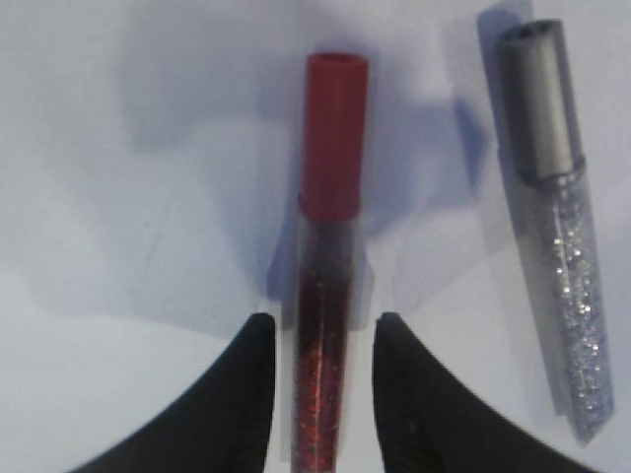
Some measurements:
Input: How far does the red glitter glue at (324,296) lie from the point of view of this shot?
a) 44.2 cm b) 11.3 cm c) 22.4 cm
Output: b) 11.3 cm
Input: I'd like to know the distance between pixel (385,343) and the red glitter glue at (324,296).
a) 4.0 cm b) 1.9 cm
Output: b) 1.9 cm
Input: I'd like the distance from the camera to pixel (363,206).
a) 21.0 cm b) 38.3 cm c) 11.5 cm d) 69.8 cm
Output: c) 11.5 cm
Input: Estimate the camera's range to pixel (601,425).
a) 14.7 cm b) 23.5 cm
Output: a) 14.7 cm
